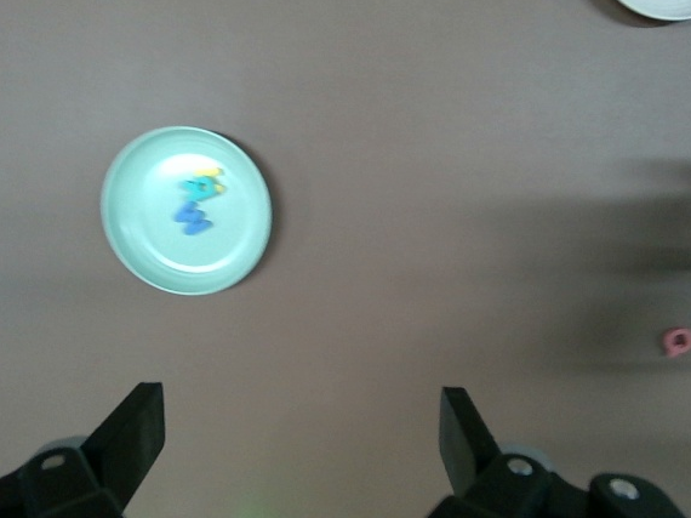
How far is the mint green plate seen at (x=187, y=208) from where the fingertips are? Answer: About 17.5 in
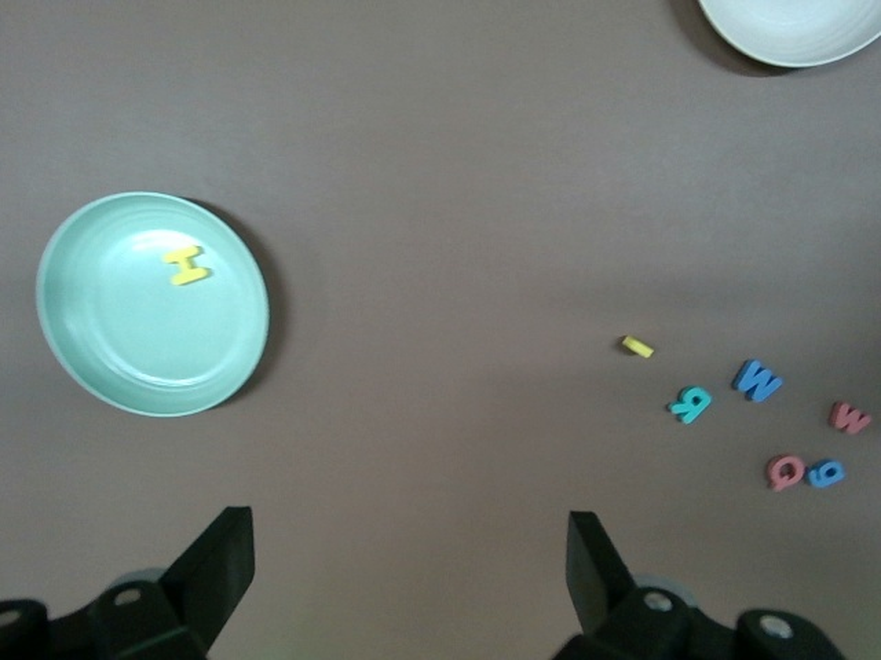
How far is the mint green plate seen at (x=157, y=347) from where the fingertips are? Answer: About 16.4 in
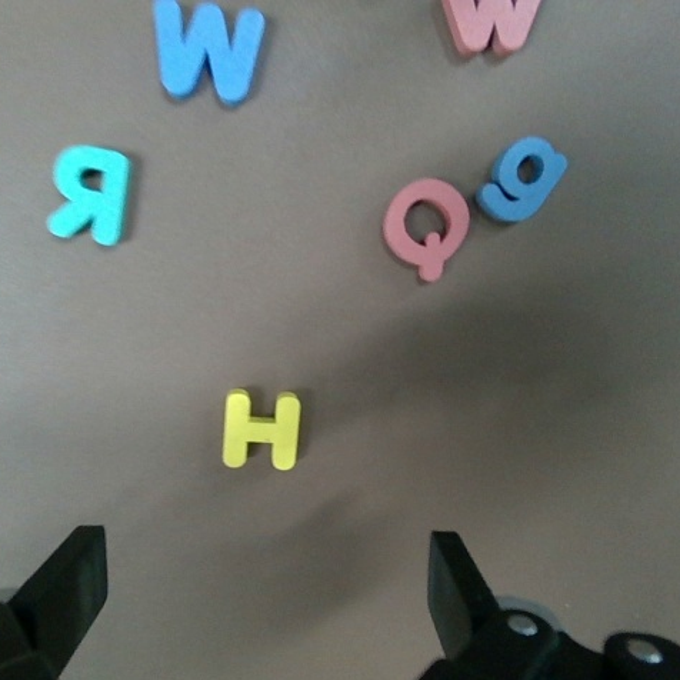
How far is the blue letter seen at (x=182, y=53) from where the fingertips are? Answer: About 6.8 in
